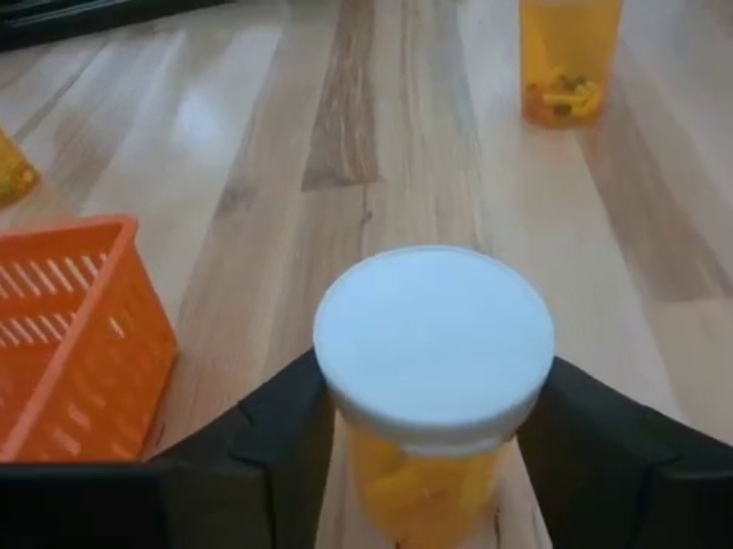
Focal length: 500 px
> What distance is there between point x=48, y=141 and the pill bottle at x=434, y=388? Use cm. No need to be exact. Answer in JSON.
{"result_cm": 37}
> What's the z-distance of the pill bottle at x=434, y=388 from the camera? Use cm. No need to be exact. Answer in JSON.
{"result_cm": 9}
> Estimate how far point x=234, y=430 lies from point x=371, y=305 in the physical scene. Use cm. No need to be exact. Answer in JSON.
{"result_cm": 4}
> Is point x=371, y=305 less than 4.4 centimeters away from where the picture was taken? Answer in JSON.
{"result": false}
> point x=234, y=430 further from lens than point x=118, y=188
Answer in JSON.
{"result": false}
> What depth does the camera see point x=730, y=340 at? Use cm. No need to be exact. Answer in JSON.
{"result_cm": 15}
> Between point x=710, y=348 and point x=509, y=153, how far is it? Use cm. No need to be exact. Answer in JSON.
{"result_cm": 12}
